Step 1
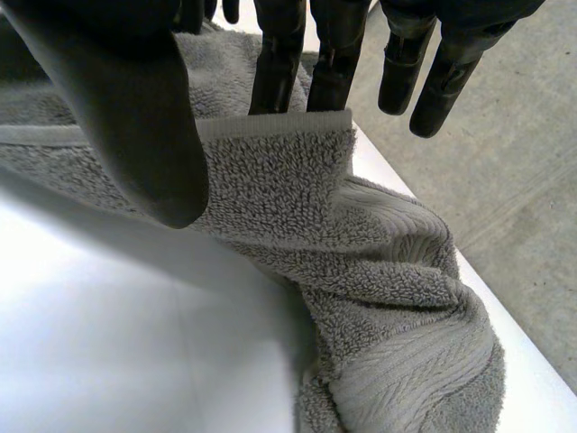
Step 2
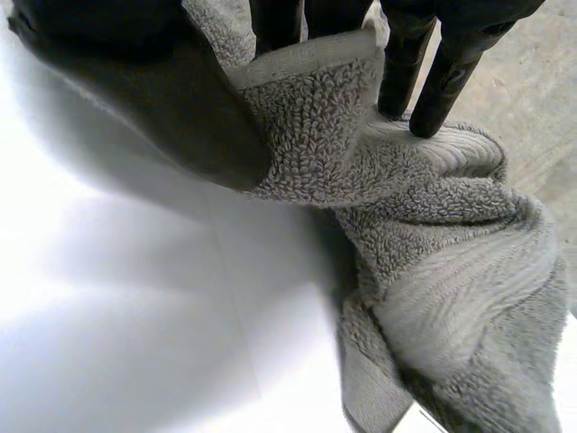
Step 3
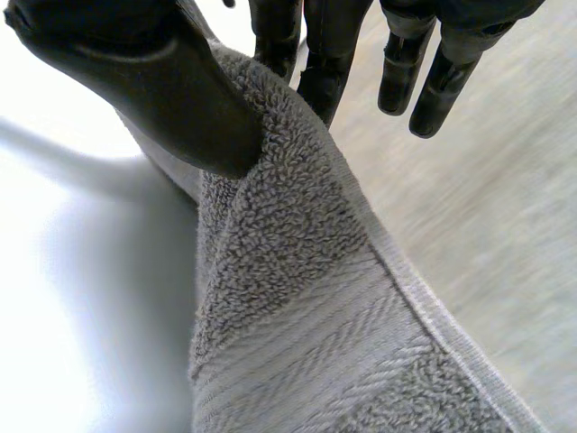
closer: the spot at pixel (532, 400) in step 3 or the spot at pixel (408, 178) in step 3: the spot at pixel (532, 400) in step 3
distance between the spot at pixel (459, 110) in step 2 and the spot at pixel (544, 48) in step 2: 0.146 m
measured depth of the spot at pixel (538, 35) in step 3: 0.592 m
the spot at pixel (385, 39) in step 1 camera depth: 0.815 m
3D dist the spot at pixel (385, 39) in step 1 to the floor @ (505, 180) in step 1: 0.440 m
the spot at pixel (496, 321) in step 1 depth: 0.489 m
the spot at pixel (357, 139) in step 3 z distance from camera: 0.754 m
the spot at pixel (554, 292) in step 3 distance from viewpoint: 0.496 m
